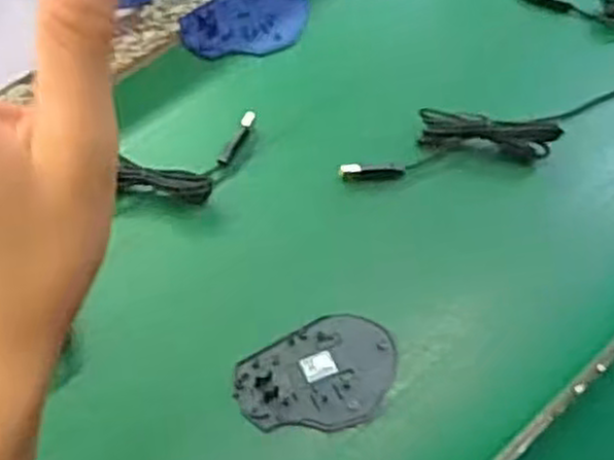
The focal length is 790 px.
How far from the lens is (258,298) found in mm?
546

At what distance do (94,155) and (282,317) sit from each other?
34.8 centimetres

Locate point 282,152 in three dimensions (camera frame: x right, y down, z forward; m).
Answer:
(-0.019, -0.058, 0.605)

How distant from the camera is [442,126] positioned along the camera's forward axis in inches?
24.18

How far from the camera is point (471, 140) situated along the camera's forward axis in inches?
24.62

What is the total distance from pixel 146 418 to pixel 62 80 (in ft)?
1.080

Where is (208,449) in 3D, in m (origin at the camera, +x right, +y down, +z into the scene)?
(-0.063, 0.141, 0.496)

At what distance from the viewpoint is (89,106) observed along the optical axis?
21.0 cm

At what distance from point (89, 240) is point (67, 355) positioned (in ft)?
1.034

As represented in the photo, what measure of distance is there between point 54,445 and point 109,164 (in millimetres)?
305

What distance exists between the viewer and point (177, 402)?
0.501 meters

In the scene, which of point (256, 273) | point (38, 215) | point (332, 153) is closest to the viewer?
point (38, 215)

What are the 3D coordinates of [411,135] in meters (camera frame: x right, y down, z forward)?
(0.080, -0.073, 0.627)

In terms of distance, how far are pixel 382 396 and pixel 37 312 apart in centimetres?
34.0

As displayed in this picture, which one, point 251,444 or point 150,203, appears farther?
point 150,203

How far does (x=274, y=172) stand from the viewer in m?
0.596

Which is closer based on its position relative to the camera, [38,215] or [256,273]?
[38,215]

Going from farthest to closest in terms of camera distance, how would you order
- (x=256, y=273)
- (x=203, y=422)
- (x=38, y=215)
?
(x=256, y=273), (x=203, y=422), (x=38, y=215)

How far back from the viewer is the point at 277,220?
575mm

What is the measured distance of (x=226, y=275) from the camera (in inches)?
21.55

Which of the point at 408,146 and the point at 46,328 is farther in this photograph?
the point at 408,146

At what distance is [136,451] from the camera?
482 millimetres

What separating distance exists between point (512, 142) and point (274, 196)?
185mm
